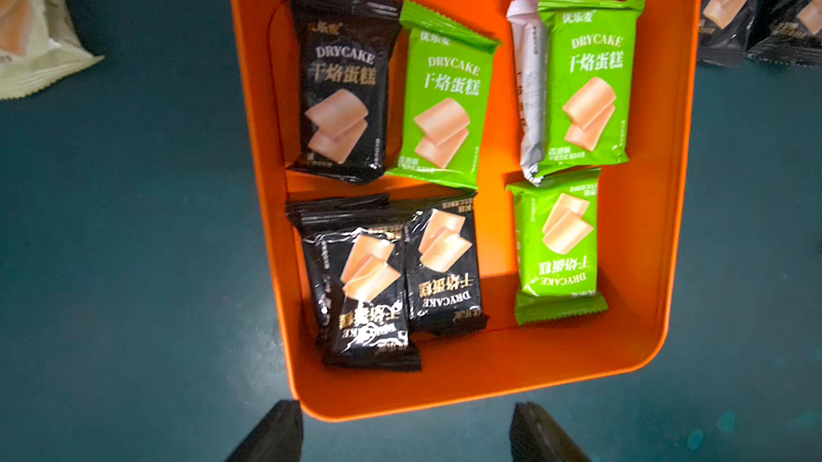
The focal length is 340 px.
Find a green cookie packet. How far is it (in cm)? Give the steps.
Location: (452, 57)
Opposite edges: (405, 89), (487, 102)
Apparent size = √((487 − 405)² + (102 − 89)²) = 83 px
True size ≈ 4.2 cm
Depth = focal length × true size / apparent size = 340 × 4.2 / 83 = 17.2 cm
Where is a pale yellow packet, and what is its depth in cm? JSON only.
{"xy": [19, 63], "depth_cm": 14.4}
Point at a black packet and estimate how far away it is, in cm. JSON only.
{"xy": [347, 23], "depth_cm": 16.0}
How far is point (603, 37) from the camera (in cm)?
16.0
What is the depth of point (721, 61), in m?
0.19
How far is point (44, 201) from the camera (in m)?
0.17
